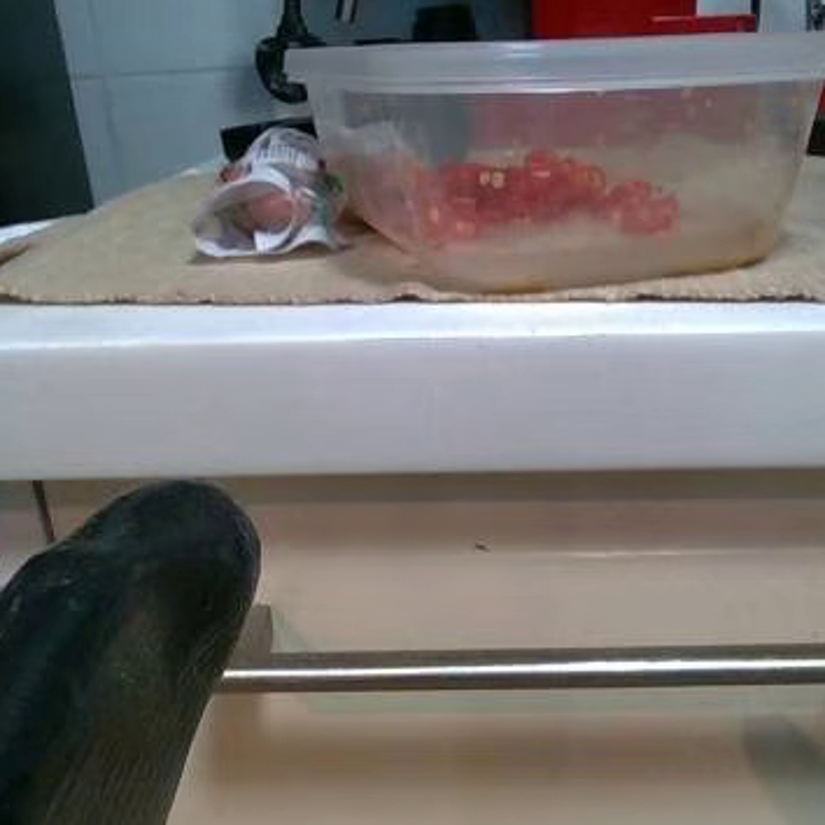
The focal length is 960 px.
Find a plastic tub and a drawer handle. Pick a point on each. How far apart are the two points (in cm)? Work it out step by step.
Plastic tub: pixel (574, 161), depth ≈ 23.1 cm
Drawer handle: pixel (381, 670), depth ≈ 25.5 cm
Difference across the image ≈ 13.8 cm
Depth difference = 25.5 - 23.1 = 2.4 cm
Straight-line distance = √(difference across the image² + depth difference²) = √(13.8² + 2.4²) = 14.0 cm
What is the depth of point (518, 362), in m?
0.228
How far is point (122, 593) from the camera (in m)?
0.073
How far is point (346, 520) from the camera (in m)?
0.260
